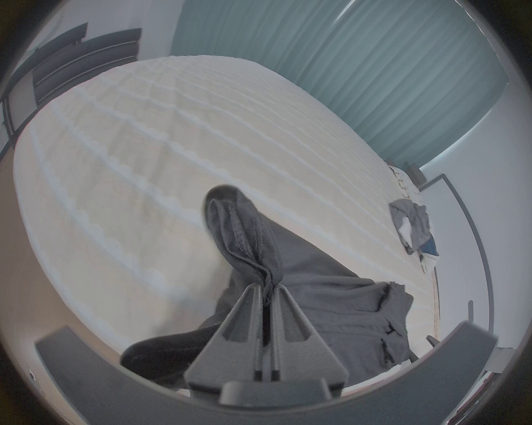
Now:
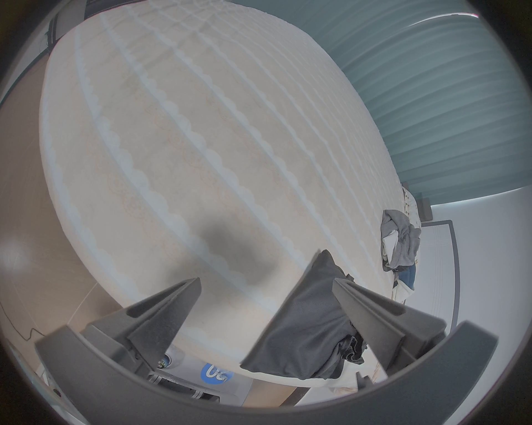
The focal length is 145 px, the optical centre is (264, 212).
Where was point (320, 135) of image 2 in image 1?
[326, 177]
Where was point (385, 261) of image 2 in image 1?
[407, 247]
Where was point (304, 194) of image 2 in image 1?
[341, 243]
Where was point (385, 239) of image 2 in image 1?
[400, 230]
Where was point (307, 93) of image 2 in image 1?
[297, 137]
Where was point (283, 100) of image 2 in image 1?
[288, 160]
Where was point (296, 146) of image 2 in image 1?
[319, 203]
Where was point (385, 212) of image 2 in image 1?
[390, 205]
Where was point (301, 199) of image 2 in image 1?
[341, 248]
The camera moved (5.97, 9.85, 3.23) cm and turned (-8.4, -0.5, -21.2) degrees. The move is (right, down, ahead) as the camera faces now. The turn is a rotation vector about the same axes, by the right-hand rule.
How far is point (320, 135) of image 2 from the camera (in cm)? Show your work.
Match in image 1: (326, 177)
Lens distortion: too large to triangulate
Estimated depth ≈ 28.5 cm
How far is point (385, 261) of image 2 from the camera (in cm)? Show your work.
Match in image 1: (407, 247)
Lens distortion: too large to triangulate
Estimated depth ≈ 41.6 cm
